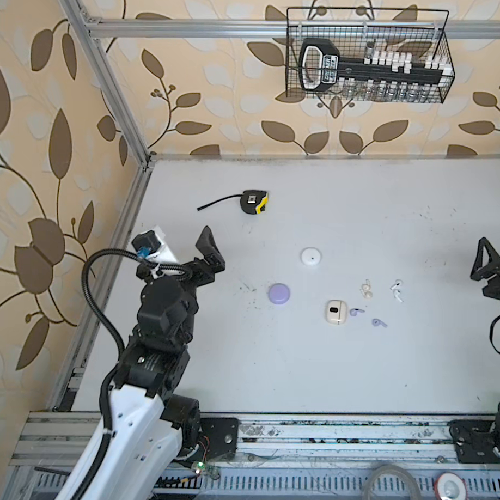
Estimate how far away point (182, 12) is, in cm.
91.8
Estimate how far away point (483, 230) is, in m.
1.07
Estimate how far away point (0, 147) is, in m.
0.71
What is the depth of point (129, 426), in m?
0.50
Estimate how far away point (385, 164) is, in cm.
121.0
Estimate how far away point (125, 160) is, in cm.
118.4
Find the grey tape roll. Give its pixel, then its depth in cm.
(372, 476), 72.7 cm
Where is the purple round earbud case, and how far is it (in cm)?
(278, 293), 94.0 cm
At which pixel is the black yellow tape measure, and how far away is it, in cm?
(251, 201), 107.7 cm
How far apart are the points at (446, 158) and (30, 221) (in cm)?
108.6
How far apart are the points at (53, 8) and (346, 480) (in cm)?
112.1
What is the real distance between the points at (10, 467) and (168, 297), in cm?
52.7
